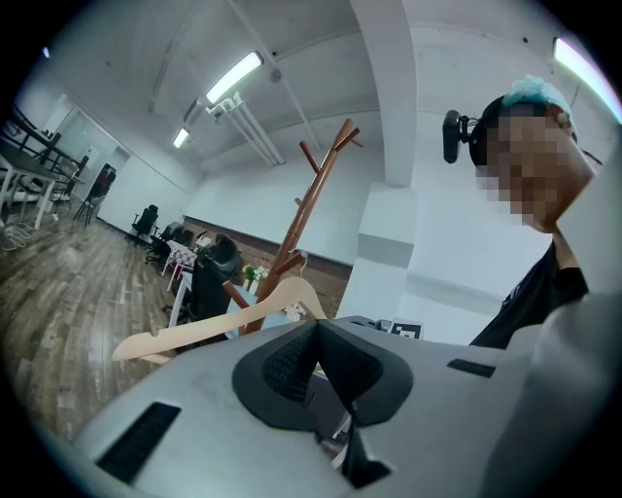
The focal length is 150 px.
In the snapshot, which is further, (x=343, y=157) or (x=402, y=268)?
(x=343, y=157)

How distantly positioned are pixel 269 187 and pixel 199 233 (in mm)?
1887

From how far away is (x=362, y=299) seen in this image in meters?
1.03

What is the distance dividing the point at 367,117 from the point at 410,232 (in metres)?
1.53

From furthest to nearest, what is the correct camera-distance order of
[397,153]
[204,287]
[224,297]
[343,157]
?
[343,157] > [397,153] > [204,287] > [224,297]

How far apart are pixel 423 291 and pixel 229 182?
3742 millimetres

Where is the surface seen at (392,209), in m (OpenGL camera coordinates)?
(0.601, 0.300, -1.025)

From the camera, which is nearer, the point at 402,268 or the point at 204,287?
the point at 204,287

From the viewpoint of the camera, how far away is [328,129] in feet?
5.54

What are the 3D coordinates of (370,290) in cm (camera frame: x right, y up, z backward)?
(42.5, -30.8, -102.6)

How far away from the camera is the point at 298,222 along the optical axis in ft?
1.07

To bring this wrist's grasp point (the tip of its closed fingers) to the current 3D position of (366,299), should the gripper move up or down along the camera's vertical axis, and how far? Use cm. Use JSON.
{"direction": "down", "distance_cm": 31.7}

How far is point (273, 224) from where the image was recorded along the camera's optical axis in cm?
178.5

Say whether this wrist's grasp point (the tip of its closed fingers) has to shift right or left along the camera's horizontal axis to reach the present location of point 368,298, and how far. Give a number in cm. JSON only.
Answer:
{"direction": "right", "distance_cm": 39.9}

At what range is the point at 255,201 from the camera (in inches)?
83.99

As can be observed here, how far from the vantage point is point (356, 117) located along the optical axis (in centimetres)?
139.5

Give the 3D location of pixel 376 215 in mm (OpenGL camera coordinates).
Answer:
(482, 255, -1056)

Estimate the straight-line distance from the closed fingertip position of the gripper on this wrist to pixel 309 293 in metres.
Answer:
0.17

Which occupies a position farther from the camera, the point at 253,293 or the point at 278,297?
the point at 253,293

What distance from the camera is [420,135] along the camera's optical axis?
49.09 inches

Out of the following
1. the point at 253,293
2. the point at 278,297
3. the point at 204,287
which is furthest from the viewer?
the point at 253,293

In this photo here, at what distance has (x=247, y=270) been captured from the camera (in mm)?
1595

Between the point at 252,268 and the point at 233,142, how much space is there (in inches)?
110.39

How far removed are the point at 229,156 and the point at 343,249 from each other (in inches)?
138.09

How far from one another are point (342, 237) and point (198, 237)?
2.80 metres

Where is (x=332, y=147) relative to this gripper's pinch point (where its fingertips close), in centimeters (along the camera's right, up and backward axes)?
(5.1, 35.9, -27.9)

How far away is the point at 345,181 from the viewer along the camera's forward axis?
162.1 centimetres
